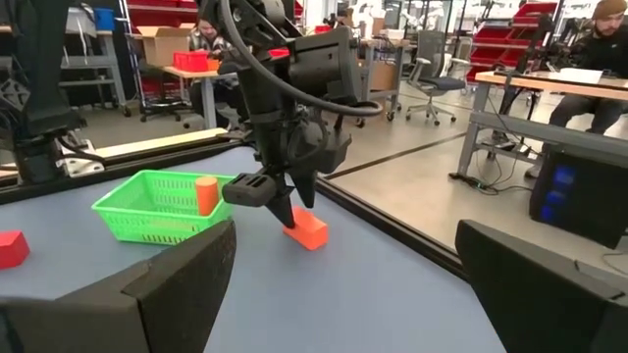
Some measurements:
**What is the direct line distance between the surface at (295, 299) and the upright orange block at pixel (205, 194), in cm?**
Around 19.4 centimetres

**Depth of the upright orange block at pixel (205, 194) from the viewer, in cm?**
Around 42.9 centimetres

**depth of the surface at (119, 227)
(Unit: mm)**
Around 387 millimetres

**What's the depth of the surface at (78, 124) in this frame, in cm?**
Around 51.0 centimetres

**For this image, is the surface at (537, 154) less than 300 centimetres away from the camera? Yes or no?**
Yes

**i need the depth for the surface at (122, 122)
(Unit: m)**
Around 3.372 metres

